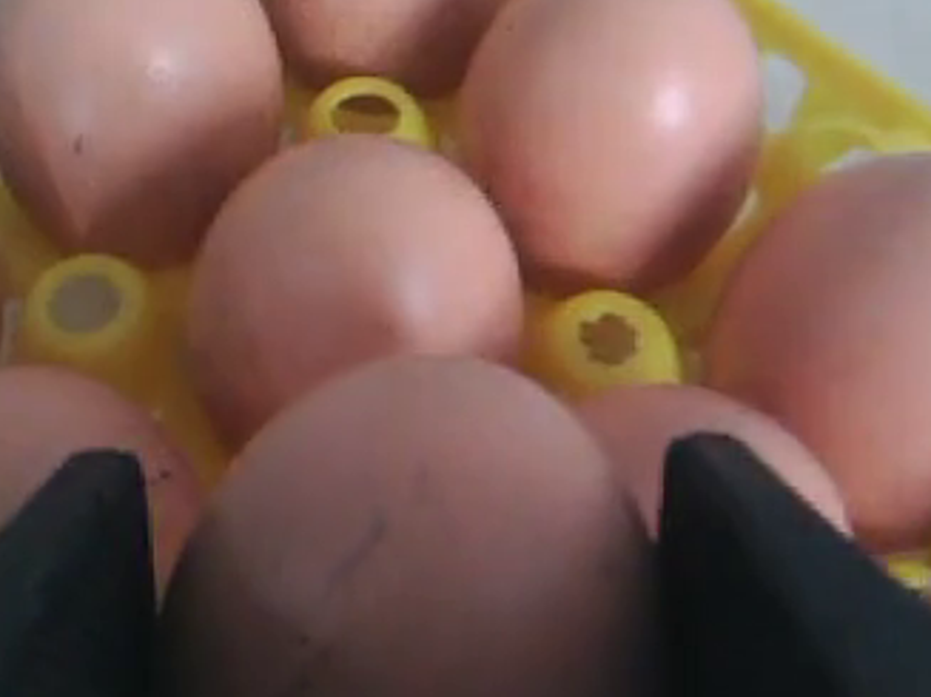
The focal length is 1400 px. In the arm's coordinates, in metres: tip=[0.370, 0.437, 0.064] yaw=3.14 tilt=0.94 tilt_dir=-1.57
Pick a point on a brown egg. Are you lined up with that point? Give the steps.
Brown egg: at (402, 644)
Spot straight below the gripper: (400, 552)
Error right in the picture ~ -0.001 m
Error up in the picture ~ -0.012 m
Picture right, in the arm's axes = (cos(yaw), sin(yaw)) = (cos(3.14), sin(3.14)) = (-1.000, 0.002)
Picture up, in the arm's axes = (-sin(yaw), cos(yaw)) = (-0.002, -1.000)
Move = error right * picture right + error up * picture up = -0.001 * (-1.000, 0.002) + (-0.012) * (-0.002, -1.000) = (0.001, 0.012) m
Goal = tip + move = (0.370, 0.437) + (0.001, 0.012) = (0.371, 0.449) m
Distance to move = sqrt(0.001**2 + 0.012**2) = 0.012 m
Lined up (within 0.02 m)? 0.012 < 0.02, so yes
